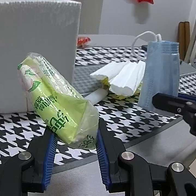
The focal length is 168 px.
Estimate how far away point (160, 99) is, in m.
0.166
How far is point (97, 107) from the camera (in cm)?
26.6
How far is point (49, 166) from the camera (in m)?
0.074
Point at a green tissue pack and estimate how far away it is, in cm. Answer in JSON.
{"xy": [56, 102], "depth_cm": 10.1}
